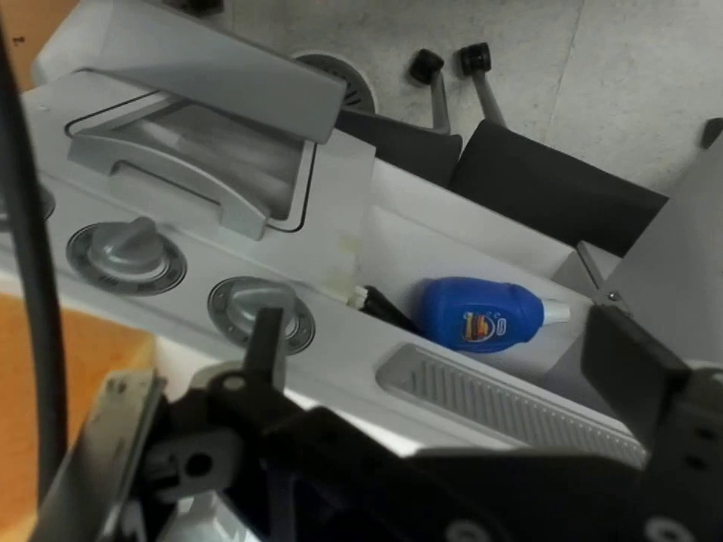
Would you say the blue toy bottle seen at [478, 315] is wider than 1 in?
Yes
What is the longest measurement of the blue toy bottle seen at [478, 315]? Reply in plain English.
I'd say 5 in.
